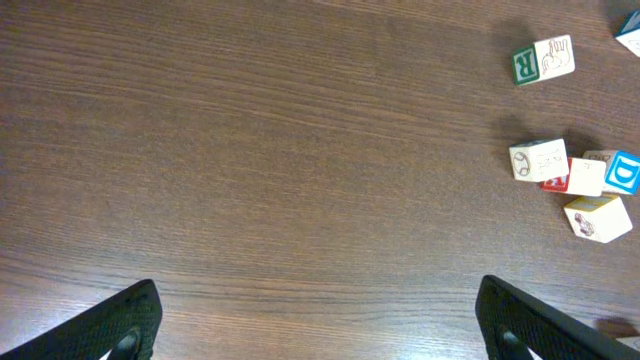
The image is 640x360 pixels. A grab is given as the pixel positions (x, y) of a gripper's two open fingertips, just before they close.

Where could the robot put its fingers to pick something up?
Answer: [[523, 40], [546, 88]]

